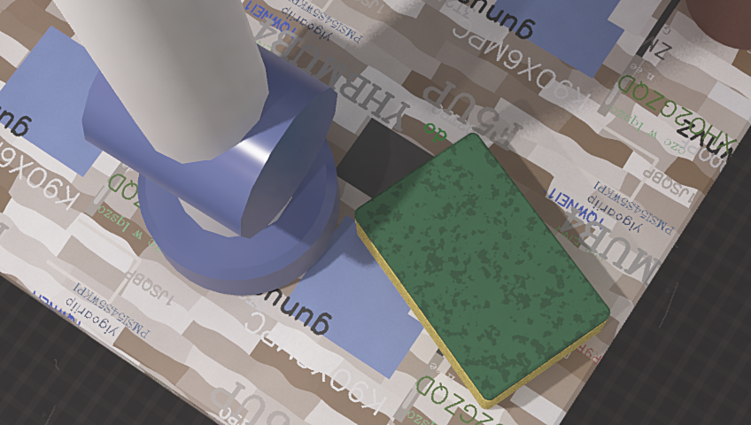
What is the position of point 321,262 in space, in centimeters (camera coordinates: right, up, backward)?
(-2.3, -2.2, -65.3)

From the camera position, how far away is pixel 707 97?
0.669 metres

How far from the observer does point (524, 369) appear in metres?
0.606

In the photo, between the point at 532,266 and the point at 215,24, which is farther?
the point at 532,266

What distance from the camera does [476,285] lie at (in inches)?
24.28

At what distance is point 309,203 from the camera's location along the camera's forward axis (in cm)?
62.4

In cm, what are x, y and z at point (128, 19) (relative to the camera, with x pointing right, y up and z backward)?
(-6.4, 5.0, -39.4)

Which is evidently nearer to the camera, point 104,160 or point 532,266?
point 532,266

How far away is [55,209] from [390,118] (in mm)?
152

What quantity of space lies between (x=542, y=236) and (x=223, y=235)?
0.131 meters

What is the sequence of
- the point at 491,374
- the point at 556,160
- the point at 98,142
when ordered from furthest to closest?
the point at 556,160
the point at 491,374
the point at 98,142

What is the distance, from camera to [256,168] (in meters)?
0.518

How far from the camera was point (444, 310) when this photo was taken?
61.4cm

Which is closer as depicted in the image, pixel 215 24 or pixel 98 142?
pixel 215 24

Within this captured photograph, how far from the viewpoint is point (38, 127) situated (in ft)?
2.210

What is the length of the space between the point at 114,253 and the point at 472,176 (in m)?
0.159

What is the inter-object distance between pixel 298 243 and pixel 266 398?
0.228ft

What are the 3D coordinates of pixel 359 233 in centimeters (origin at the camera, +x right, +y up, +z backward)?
(-0.7, -0.9, -64.7)

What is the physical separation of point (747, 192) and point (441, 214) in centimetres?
75.7

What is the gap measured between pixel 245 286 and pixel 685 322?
2.414 ft

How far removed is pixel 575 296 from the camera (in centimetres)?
61.4

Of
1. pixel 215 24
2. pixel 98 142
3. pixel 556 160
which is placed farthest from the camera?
pixel 556 160

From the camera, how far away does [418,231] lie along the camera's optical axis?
624mm
